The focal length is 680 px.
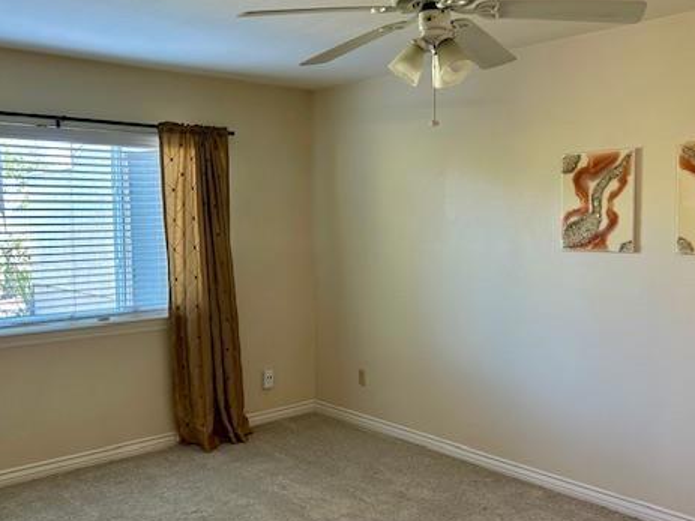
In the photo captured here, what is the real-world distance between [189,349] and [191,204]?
0.88 metres

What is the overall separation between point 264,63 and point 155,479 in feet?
7.88

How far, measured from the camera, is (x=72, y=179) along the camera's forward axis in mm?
3919

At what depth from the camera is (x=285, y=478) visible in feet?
12.3

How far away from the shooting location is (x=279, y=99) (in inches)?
185

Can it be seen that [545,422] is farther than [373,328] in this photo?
No

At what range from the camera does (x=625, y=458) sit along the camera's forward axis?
3.20 meters

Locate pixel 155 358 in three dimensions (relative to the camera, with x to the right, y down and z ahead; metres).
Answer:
(-1.18, 0.60, 4.26)

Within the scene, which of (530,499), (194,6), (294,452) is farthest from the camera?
(294,452)

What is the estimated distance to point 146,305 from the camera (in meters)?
4.23

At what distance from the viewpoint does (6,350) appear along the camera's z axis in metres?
3.71

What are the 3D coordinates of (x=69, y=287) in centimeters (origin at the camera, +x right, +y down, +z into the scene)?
(-157, 15, 394)

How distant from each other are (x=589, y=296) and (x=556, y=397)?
572 mm

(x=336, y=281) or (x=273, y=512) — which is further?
(x=336, y=281)

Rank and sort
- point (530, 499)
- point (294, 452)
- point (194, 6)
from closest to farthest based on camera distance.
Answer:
point (194, 6), point (530, 499), point (294, 452)

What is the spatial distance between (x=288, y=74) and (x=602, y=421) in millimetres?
2701

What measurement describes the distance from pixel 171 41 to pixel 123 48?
1.12 feet

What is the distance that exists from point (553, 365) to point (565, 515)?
0.74m

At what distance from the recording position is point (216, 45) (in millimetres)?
3499

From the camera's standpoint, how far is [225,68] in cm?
407

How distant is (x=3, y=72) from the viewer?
364 cm

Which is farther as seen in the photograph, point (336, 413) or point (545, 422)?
point (336, 413)

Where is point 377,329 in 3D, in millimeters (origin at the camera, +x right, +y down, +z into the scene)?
(202, 459, 4493)
